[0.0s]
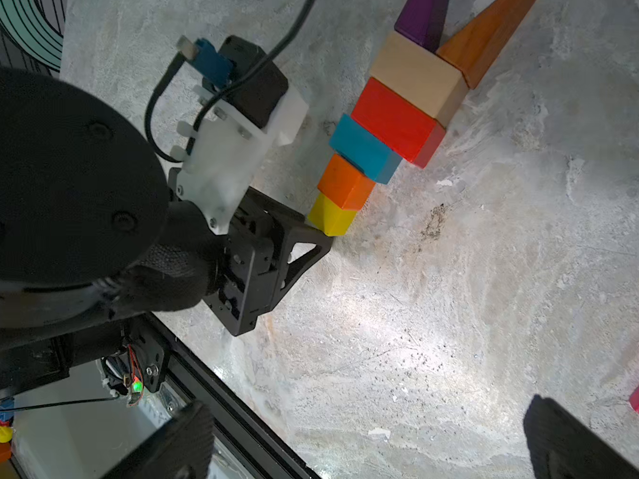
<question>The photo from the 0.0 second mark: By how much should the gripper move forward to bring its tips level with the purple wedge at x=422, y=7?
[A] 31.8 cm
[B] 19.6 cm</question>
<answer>B</answer>
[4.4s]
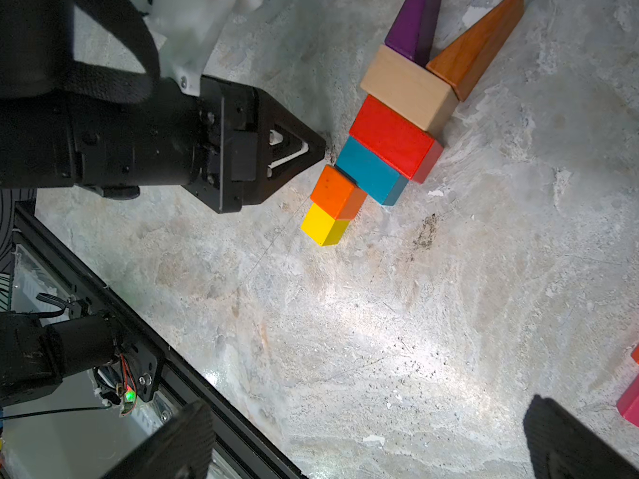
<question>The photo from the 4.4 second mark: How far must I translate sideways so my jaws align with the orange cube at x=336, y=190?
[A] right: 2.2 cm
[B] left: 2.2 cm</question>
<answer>B</answer>
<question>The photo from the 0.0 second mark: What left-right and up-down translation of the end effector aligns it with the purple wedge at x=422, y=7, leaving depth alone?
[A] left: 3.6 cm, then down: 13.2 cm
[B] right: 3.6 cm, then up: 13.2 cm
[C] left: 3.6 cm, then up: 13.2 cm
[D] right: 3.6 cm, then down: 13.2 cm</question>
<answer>B</answer>
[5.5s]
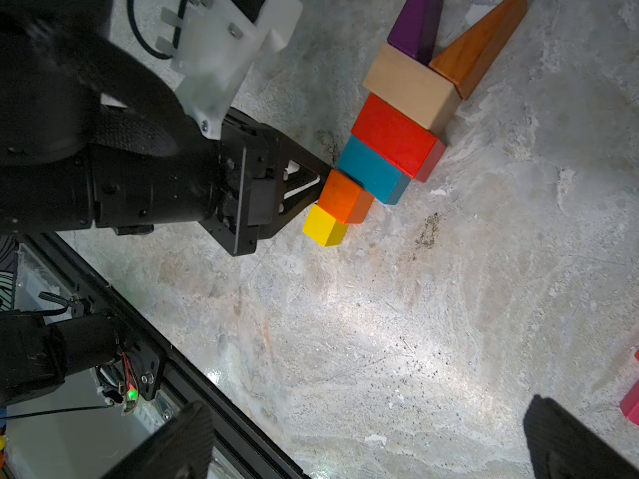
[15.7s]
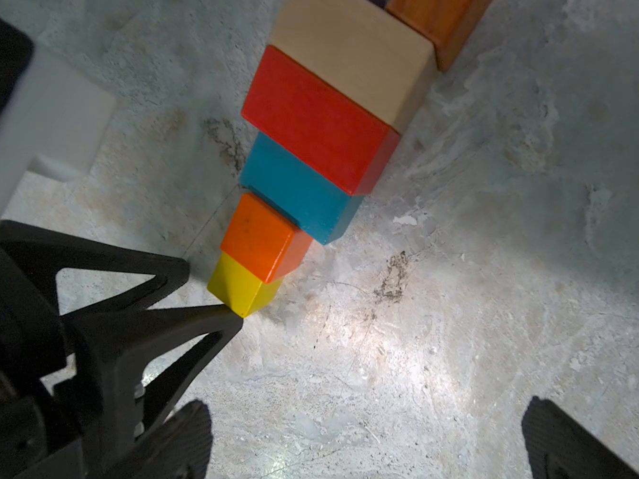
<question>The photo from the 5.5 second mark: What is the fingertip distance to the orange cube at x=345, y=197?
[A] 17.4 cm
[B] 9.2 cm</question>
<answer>A</answer>
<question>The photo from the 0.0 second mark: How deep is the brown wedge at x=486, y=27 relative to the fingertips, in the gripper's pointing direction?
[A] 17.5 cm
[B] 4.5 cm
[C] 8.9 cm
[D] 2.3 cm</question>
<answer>A</answer>
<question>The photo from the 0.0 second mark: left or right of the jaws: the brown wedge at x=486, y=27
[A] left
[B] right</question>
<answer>B</answer>
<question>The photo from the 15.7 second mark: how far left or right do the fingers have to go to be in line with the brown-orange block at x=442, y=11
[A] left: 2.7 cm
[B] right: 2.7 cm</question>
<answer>B</answer>
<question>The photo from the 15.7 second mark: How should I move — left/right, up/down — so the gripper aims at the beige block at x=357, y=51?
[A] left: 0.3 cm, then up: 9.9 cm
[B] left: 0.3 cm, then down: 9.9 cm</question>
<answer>A</answer>
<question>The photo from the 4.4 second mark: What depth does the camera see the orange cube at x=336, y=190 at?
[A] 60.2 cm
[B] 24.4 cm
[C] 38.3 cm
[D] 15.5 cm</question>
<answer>B</answer>
